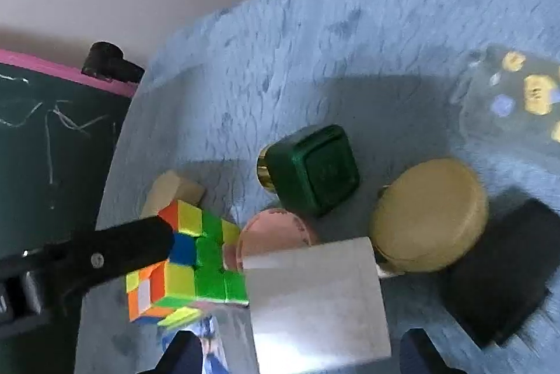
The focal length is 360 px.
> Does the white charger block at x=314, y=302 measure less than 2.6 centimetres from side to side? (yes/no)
no
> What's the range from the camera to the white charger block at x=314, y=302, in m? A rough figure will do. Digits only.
0.14
